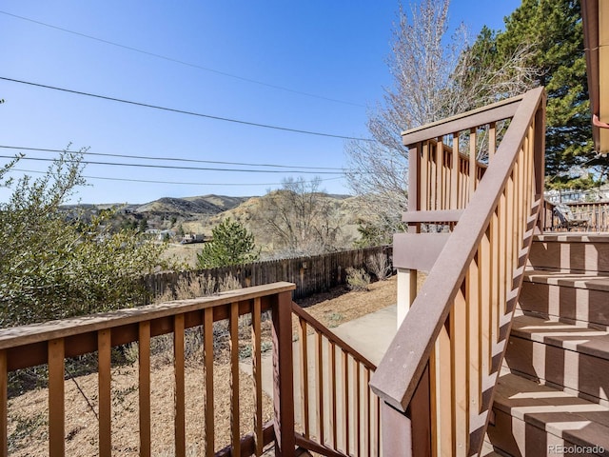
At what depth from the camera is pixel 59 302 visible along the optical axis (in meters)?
3.43

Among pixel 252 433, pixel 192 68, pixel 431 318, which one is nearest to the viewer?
pixel 431 318

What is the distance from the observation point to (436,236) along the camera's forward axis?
6.97 ft

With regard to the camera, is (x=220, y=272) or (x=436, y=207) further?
(x=220, y=272)

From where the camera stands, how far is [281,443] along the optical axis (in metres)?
1.51

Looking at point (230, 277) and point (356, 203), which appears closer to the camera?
point (230, 277)

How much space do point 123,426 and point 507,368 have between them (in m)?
3.80

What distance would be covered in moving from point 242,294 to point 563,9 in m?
15.6

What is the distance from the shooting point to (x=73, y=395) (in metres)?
3.78

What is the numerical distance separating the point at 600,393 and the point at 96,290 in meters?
4.84

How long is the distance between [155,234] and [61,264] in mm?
2252

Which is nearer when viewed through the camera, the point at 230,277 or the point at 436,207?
the point at 436,207

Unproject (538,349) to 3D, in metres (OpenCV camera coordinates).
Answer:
(1.12, 0.58, 1.36)

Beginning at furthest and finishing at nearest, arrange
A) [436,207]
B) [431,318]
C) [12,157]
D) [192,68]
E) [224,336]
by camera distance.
[192,68] → [224,336] → [12,157] → [436,207] → [431,318]

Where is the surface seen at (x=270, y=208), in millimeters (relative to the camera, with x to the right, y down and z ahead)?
(-1979, -1143, 16641)

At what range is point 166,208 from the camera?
3045 centimetres

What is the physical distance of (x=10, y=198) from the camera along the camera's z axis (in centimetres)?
329

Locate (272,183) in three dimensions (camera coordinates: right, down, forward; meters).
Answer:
(-1.93, -2.74, 17.23)

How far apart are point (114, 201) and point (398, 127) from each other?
8.10 meters

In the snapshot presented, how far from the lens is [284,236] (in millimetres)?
16234

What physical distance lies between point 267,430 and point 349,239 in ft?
48.6

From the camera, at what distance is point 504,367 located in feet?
4.93

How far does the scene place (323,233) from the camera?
50.1 ft
